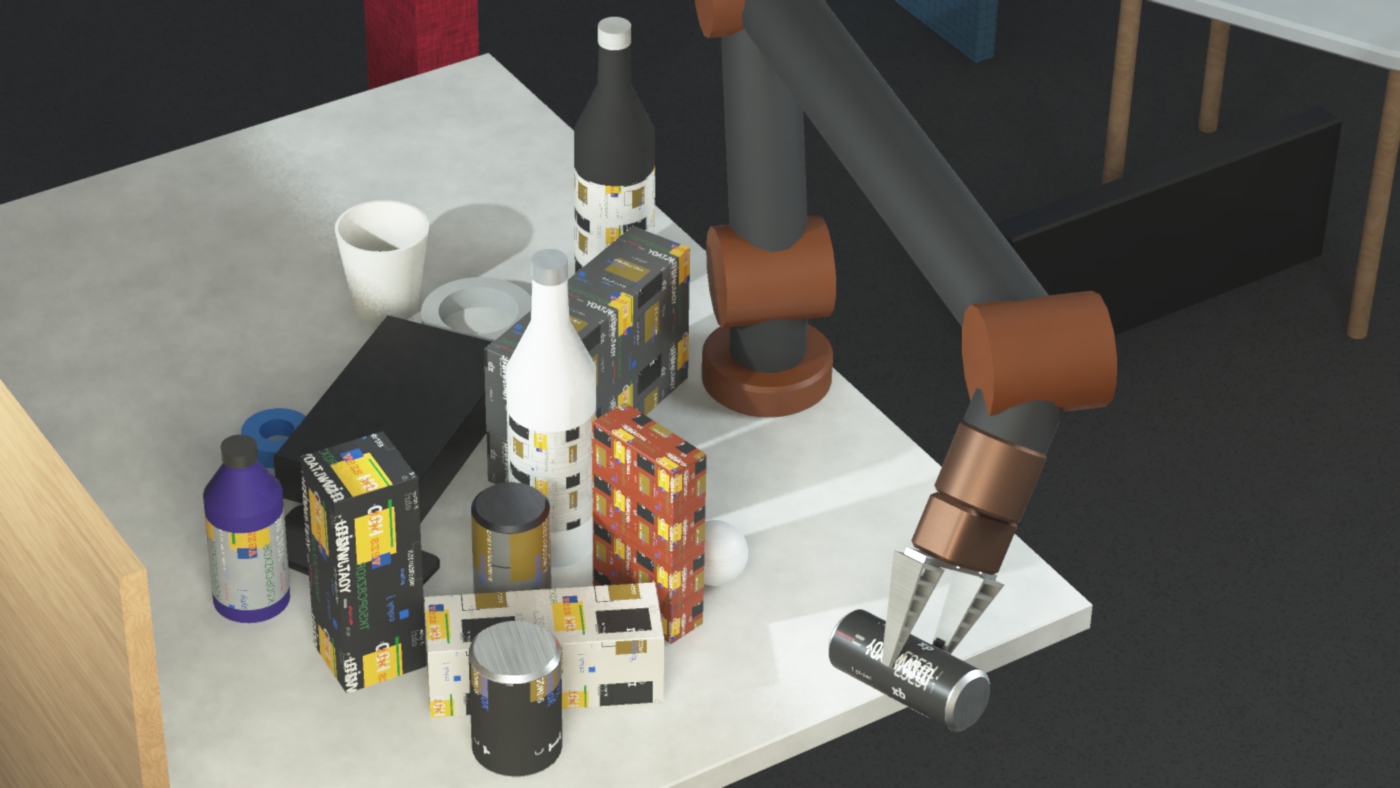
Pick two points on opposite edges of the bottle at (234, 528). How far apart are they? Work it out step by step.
Actual size ≈ 6.6 cm
Edge pixels: (206, 531), (284, 525)
Apparent size = √((284 − 206)² + (531 − 525)²) = 78 px
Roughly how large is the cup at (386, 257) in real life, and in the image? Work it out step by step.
Actual size ≈ 11.3 cm
Edge pixels: (378, 201), (395, 316)
Apparent size = √((395 − 378)² + (316 − 201)²) = 116 px
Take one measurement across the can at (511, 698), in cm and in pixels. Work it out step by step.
Actual size ≈ 7.2 cm
Edge pixels: (470, 699), (561, 698)
Apparent size = √((561 − 470)² + (699 − 698)²) = 91 px
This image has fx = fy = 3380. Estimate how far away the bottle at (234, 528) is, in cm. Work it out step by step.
Depth = focal length × actual size / apparent size = 3380 × 6.6 / 78 = 286.0 cm
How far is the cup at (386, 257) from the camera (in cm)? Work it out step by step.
Depth = focal length × actual size / apparent size = 3380 × 11.3 / 116 = 329.3 cm
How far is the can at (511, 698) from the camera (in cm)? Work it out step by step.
Depth = focal length × actual size / apparent size = 3380 × 7.2 / 91 = 267.4 cm
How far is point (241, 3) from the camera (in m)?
5.319
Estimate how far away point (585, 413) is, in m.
2.855
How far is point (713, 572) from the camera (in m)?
2.891
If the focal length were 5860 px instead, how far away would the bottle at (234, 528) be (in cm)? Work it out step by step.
Depth = focal length × actual size / apparent size = 5860 × 6.6 / 78 = 495.8 cm
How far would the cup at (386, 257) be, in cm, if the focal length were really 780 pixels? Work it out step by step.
Depth = focal length × actual size / apparent size = 780 × 11.3 / 116 = 76.0 cm
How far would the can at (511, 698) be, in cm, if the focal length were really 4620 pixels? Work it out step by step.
Depth = focal length × actual size / apparent size = 4620 × 7.2 / 91 = 365.5 cm
